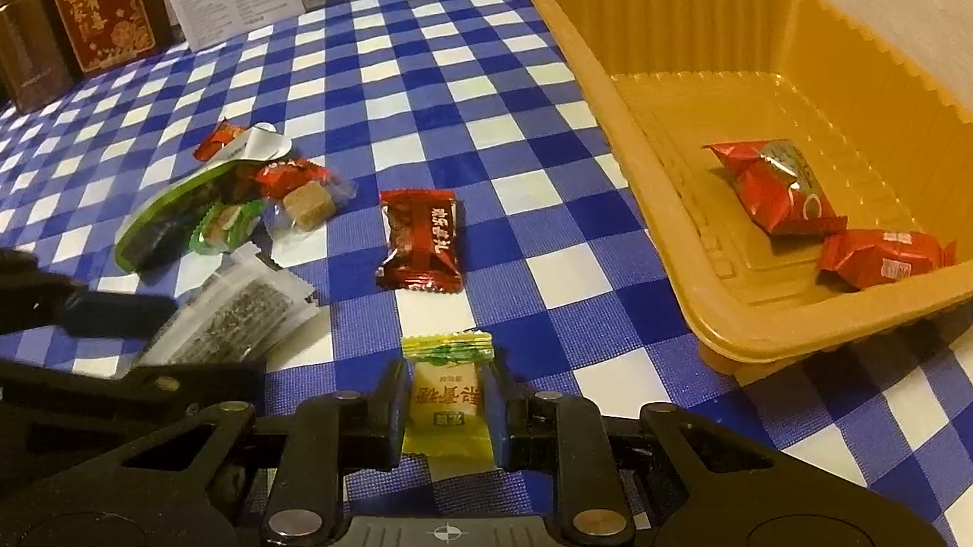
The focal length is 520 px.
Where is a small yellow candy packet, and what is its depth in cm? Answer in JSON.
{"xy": [446, 424], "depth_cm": 13.6}
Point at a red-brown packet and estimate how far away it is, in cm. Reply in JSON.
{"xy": [422, 218], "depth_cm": 21.5}
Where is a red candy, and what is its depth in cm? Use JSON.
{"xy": [777, 186], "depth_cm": 18.2}
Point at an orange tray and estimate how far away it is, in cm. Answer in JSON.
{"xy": [681, 64], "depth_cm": 29.7}
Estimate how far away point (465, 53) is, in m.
0.355
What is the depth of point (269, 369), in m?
0.184
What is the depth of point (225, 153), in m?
0.259
